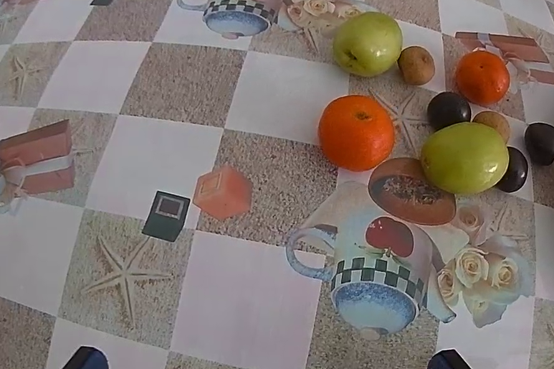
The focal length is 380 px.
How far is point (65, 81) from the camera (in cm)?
22.0
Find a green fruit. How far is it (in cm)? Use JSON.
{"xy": [463, 157], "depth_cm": 17.2}
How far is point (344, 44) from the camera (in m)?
0.194
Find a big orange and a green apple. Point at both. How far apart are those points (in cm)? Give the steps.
Big orange: at (356, 126), depth ~ 17.7 cm
Green apple: at (369, 39), depth ~ 18.9 cm
Difference in the image plane ~ 6.0 cm
Depth difference = 18.9 - 17.7 = 1.2 cm
Distance = sqrt(difference in the image plane**2 + depth difference**2) = sqrt(6.0**2 + 1.2**2) = 6.1 cm
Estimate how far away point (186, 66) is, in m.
0.222
